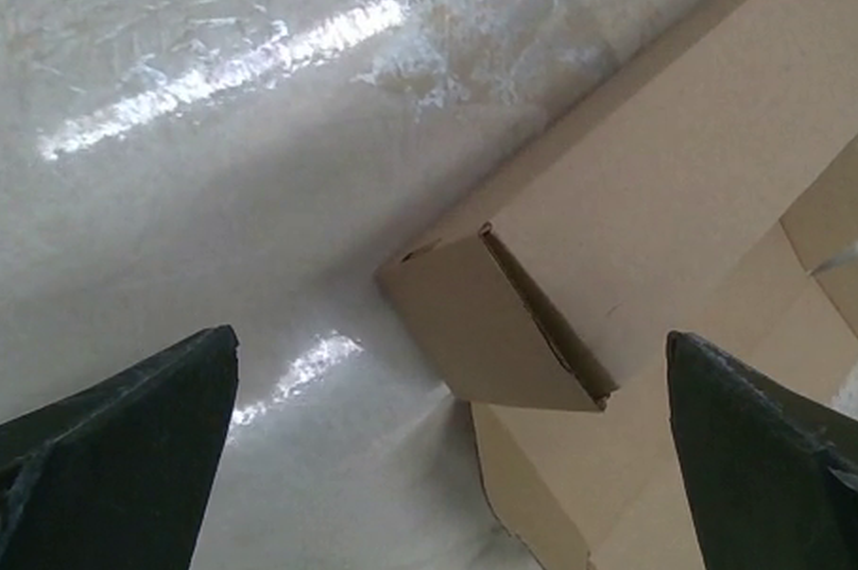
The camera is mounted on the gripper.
<question>Are you pointing at the box at column 688, row 201 closely enough that the miss is under 40 millimetres?</question>
<answer>nope</answer>
<question>Tell me the along-axis distance from the gripper's tips to the box at column 688, row 201. Use mm.</question>
<answer>45 millimetres</answer>
